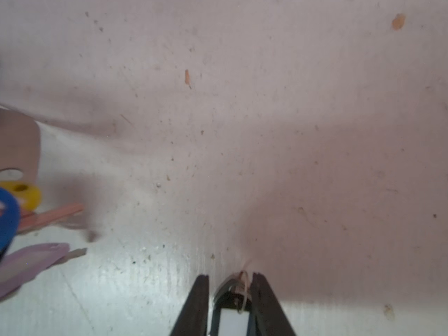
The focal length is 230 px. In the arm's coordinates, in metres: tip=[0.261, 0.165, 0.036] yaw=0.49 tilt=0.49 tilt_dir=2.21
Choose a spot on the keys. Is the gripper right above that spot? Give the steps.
Keys: pixel (230, 330)
Where the gripper would land: (229, 258)
Gap right in the picture ≈ 0.000 m
Gap up in the picture ≈ -0.035 m
Picture right, in the arm's axes = (cos(yaw), sin(yaw)) = (cos(0.49), sin(0.49)) = (0.882, 0.471)
Picture up, in the arm's axes = (-sin(yaw), cos(yaw)) = (-0.471, 0.882)
Move = gap right × picture right + gap up × picture up = 0.000 × (0.882, 0.471) + (-0.035) × (-0.471, 0.882) = (0.016, -0.031) m
Goal = tip + move = (0.261, 0.165) + (0.016, -0.031) = (0.277, 0.134) m
Length of the move = √(0.016² + (-0.031)²) = 0.035 m
Lined up (within 0.02 m)? 0.035 ≥ 0.02, so no
